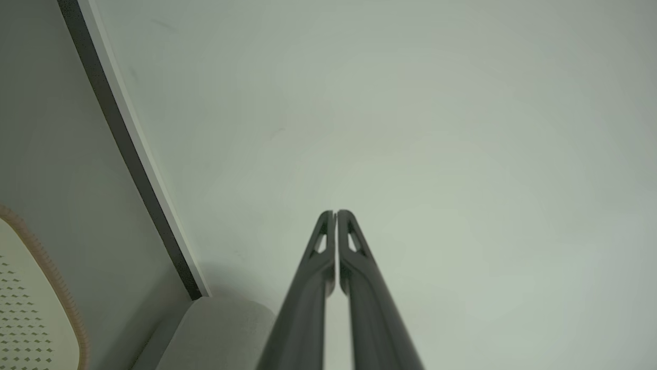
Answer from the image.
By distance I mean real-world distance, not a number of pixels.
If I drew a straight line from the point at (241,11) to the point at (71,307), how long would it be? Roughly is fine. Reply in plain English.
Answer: It's about 53 centimetres.
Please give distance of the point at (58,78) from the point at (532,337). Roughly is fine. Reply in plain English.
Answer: ~150 centimetres
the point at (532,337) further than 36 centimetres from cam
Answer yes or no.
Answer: yes
